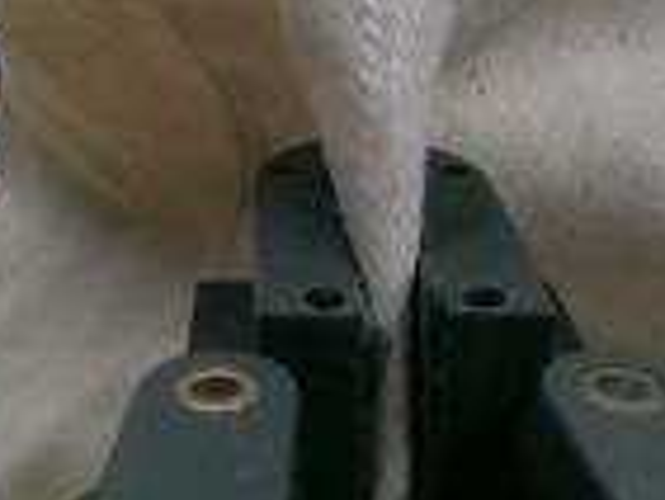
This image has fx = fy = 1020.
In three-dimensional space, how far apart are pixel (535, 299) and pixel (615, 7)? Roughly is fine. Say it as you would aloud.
Ninety-nine millimetres.
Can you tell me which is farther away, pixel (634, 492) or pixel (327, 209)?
Pixel (327, 209).
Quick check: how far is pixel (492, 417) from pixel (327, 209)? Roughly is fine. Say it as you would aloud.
Twenty-six millimetres.
